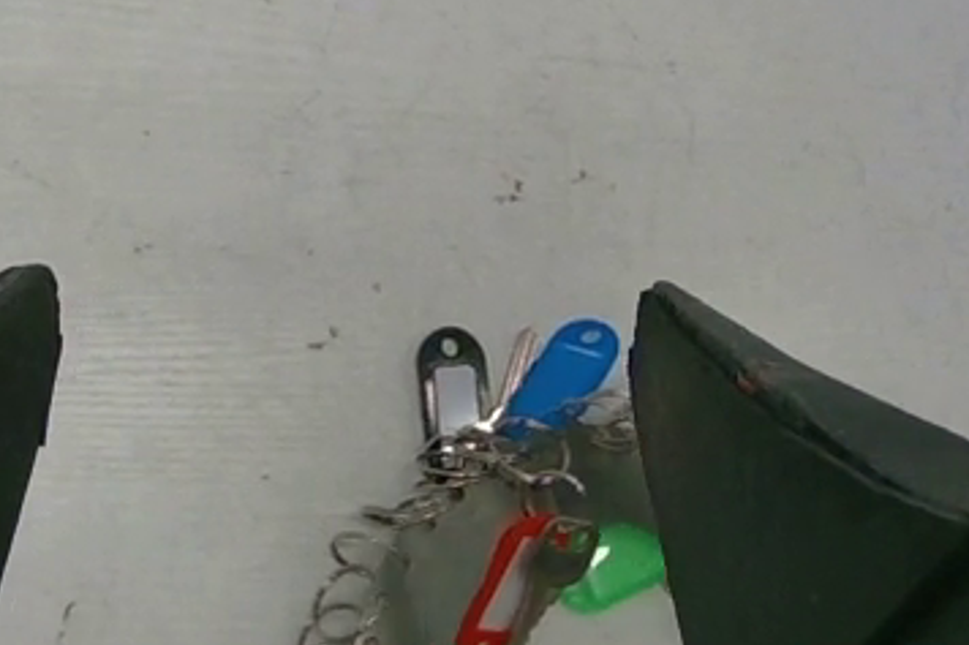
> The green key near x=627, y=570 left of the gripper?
no
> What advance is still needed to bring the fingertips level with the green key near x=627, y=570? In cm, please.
2.8 cm
